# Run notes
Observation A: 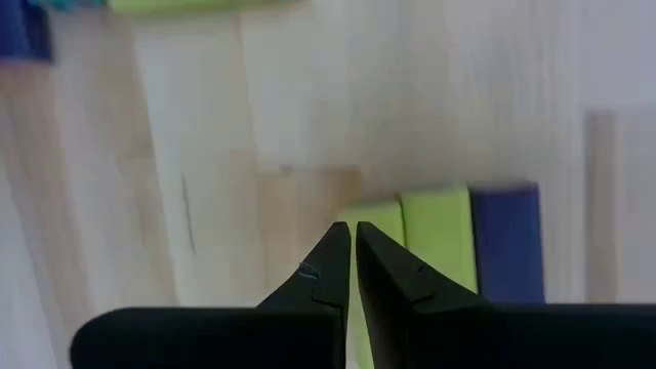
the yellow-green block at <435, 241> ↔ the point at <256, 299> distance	8 cm
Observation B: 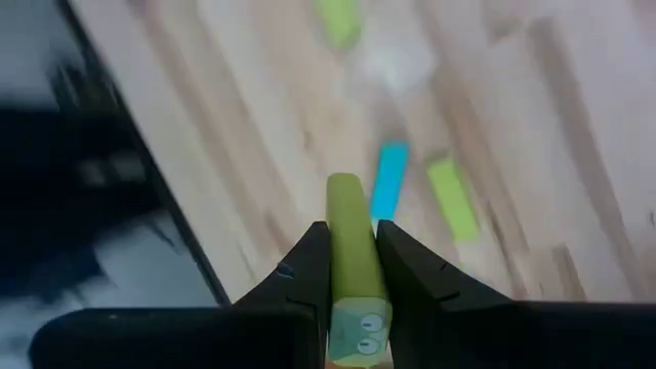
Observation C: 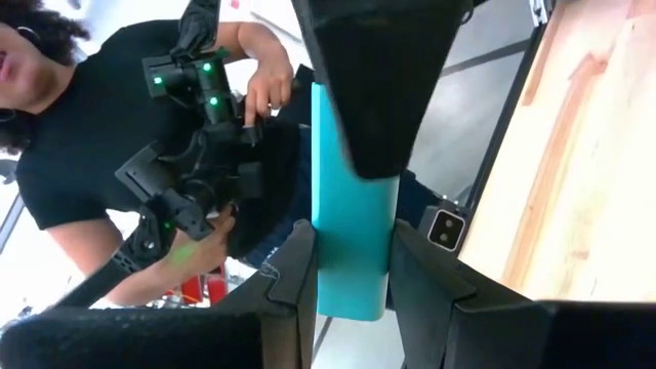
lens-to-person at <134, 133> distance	58 cm
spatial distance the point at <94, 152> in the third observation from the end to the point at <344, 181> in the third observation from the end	11 cm
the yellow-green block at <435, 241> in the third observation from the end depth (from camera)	13 cm
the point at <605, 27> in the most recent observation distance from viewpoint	37 cm
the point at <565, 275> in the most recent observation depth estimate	30 cm
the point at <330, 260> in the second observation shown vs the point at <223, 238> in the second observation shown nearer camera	the point at <330, 260> in the second observation shown
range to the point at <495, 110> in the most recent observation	180 cm
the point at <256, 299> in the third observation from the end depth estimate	15 cm
